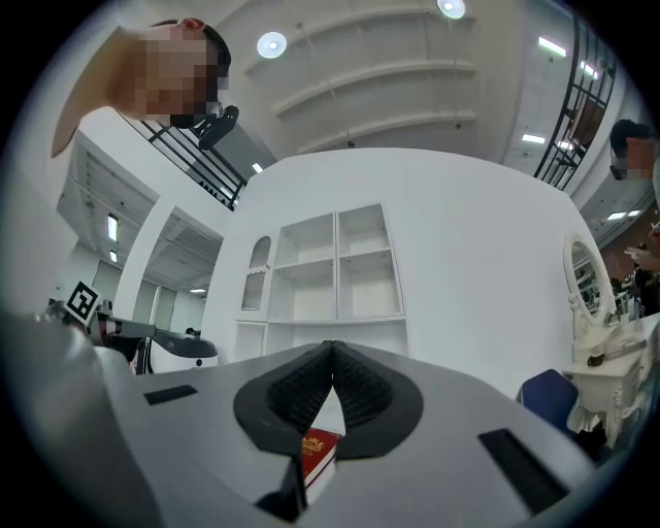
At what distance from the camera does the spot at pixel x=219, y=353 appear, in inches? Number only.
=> 45.3
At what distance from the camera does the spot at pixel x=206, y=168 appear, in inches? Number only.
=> 72.3
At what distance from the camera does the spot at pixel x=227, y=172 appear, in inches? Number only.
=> 88.1
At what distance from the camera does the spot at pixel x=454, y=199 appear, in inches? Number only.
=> 36.3
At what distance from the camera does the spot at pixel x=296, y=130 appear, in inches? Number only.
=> 144.0
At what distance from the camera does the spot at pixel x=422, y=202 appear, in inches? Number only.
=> 39.7
